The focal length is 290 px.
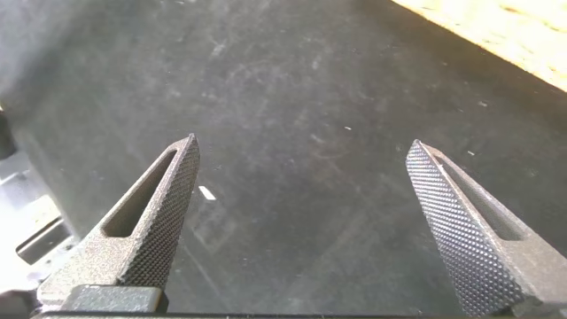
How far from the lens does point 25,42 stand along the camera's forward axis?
0.493 m

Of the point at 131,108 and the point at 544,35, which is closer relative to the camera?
the point at 544,35

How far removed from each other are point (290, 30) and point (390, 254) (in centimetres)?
23.8

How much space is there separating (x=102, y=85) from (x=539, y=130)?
0.496 m

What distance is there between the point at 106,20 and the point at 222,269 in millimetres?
395

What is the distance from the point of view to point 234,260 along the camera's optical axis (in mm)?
298

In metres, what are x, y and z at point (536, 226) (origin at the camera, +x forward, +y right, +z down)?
(0.205, 0.184, 0.046)

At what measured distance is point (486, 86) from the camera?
8.89 inches

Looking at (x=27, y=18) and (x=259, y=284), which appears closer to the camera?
(x=259, y=284)

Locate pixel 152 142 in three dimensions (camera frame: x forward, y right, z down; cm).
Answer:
(36.0, -16.1, -2.5)

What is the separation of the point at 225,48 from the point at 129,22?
177 millimetres

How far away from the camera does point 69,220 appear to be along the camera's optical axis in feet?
1.342

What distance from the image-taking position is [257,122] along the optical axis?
0.997ft

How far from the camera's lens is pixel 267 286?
280 mm

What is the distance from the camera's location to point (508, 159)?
8.50 inches

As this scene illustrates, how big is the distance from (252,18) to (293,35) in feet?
0.195

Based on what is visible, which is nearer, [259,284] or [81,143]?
[259,284]

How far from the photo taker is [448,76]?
237 mm

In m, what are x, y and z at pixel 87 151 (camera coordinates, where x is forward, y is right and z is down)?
(0.407, -0.277, -0.016)

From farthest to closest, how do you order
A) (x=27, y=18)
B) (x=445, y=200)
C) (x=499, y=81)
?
(x=27, y=18), (x=499, y=81), (x=445, y=200)

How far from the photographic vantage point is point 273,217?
0.286 m

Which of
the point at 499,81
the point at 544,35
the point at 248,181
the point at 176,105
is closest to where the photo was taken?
the point at 544,35

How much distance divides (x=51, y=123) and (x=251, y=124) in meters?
0.353
